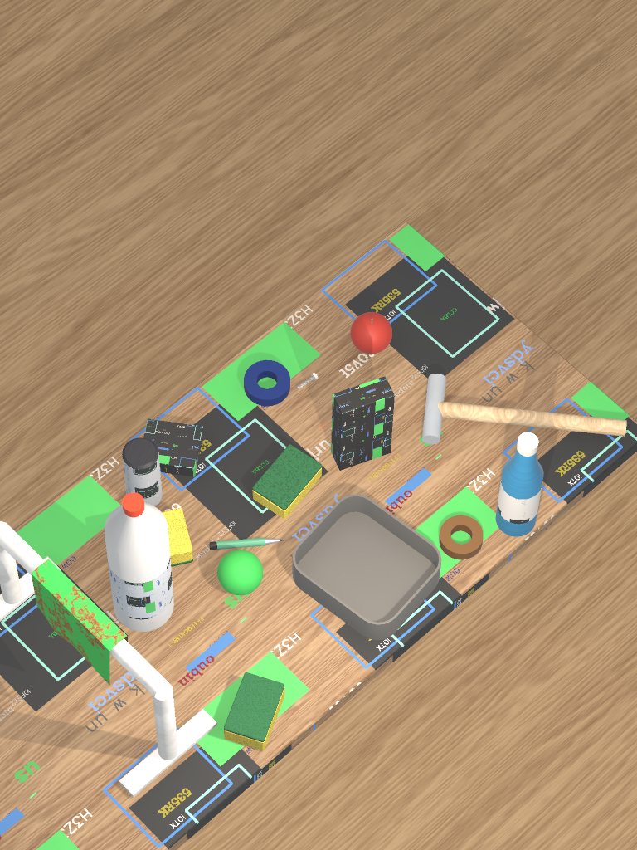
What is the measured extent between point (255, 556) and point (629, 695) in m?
1.085

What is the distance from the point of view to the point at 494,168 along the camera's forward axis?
5247 mm

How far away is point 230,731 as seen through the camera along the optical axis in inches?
146.52

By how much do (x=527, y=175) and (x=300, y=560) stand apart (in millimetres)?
1576

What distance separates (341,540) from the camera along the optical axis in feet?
12.837

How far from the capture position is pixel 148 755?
3.729m

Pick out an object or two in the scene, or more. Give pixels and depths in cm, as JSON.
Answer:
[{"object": "box", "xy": [362, 422], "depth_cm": 387.7}]

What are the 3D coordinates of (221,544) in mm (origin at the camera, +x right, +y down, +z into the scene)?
(-142, 177, 3898)

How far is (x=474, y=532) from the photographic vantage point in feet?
12.808

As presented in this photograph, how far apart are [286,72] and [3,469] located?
1.060 m

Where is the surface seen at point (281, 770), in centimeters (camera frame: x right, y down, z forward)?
(-6.4, 60.0, 459.4)

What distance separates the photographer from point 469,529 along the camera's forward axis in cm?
391.1

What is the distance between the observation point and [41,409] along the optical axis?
16.260 feet

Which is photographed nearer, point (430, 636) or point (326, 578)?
point (326, 578)

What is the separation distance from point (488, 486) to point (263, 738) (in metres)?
0.542

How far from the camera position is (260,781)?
458.3 cm

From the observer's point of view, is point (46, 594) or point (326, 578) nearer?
point (46, 594)

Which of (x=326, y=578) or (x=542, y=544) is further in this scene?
(x=542, y=544)
